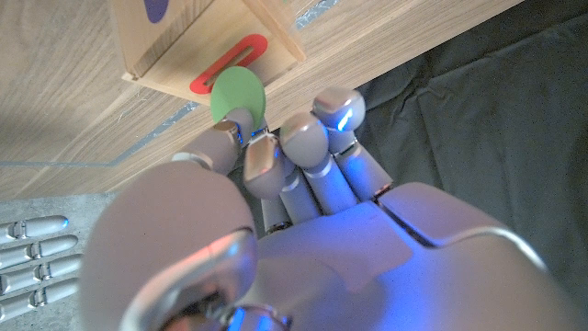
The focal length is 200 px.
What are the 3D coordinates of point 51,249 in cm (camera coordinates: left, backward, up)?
(24.5, -21.1, -7.5)

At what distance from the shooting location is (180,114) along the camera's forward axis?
348 millimetres

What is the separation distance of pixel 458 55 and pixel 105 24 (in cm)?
55.5

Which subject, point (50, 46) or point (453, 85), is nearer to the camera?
point (50, 46)

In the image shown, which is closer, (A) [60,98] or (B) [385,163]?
(A) [60,98]

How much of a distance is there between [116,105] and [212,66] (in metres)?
0.237

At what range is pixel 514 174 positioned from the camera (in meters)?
0.386

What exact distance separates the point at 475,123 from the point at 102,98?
623 millimetres

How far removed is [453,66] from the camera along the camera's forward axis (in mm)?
411

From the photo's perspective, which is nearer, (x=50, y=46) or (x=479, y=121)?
(x=50, y=46)

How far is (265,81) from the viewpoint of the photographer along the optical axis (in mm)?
169

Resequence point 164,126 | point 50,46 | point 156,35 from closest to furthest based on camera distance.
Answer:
point 156,35 → point 50,46 → point 164,126

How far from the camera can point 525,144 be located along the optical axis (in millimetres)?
379

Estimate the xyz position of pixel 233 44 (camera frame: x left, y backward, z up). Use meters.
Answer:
(0.034, -0.125, 0.071)

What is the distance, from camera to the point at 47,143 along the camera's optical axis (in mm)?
311

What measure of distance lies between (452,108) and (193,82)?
487 mm

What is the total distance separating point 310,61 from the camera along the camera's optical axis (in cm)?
32.1

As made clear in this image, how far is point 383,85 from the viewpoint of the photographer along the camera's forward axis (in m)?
0.463

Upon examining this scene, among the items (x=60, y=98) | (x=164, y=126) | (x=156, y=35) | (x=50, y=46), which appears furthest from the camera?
(x=164, y=126)

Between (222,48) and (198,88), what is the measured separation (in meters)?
0.040

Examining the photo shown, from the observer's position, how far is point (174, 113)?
339mm

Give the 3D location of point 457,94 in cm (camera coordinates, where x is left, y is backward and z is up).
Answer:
(-33.9, -41.0, 14.1)

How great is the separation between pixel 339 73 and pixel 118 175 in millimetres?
569
